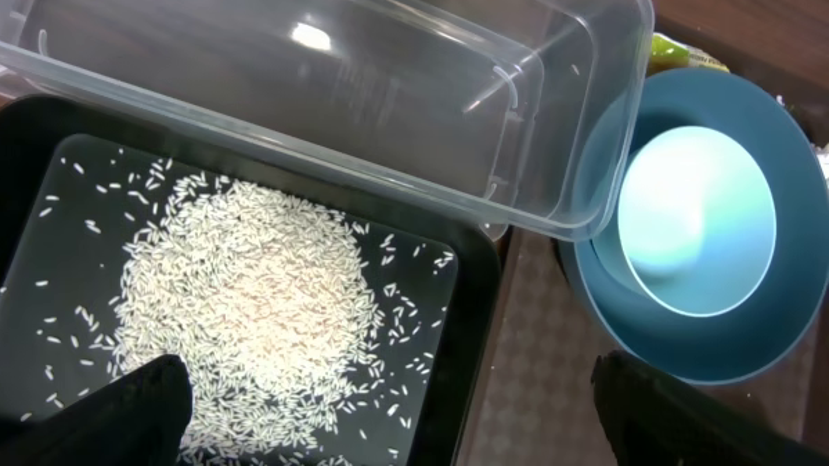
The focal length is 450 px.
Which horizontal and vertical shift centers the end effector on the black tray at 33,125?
Left: 19 cm, then up: 1 cm.

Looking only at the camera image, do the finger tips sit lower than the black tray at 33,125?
Yes.

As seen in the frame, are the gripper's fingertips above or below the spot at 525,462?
Above.

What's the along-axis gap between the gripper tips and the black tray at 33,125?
16 cm.

